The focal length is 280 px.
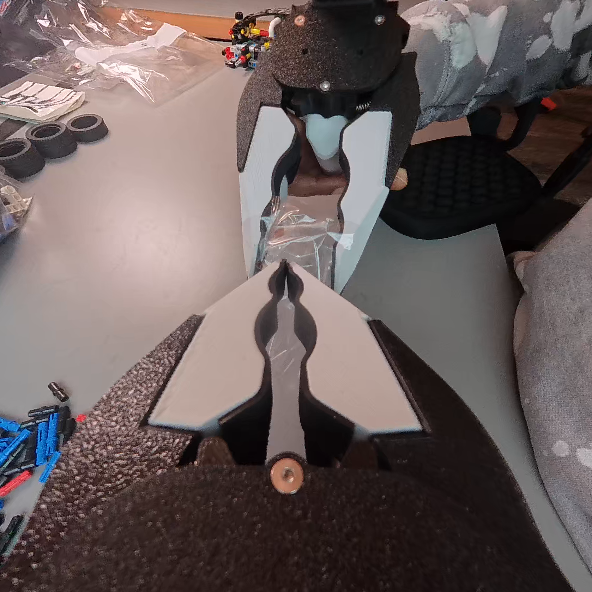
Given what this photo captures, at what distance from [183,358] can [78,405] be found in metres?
0.164

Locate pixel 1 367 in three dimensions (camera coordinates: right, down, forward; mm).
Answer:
(-209, 51, 196)

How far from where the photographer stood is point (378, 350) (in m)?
0.085

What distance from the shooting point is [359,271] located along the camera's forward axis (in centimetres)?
25.4

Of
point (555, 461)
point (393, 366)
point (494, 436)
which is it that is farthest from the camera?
point (494, 436)

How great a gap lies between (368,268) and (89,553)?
0.798 ft

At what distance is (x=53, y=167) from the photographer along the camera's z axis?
0.316 meters

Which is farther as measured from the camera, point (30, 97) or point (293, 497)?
point (30, 97)

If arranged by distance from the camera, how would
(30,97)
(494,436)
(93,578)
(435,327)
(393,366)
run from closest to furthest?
(93,578), (393,366), (494,436), (435,327), (30,97)

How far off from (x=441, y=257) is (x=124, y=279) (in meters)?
0.284

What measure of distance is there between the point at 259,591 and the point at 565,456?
7.82 inches

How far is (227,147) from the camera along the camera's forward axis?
0.350 meters

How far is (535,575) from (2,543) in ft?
0.755

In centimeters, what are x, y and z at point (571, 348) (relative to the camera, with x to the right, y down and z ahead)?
(16.2, 3.0, 17.3)

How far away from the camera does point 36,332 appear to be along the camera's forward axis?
0.211 metres

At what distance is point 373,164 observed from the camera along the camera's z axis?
15.1 centimetres

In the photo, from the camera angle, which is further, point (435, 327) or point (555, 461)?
point (435, 327)

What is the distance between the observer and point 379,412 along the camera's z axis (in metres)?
0.068

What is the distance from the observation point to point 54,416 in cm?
17.7

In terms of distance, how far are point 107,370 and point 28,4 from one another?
0.595 m

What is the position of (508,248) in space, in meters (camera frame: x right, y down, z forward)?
(0.230, -0.052, 0.314)

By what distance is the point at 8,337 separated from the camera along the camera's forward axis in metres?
0.208
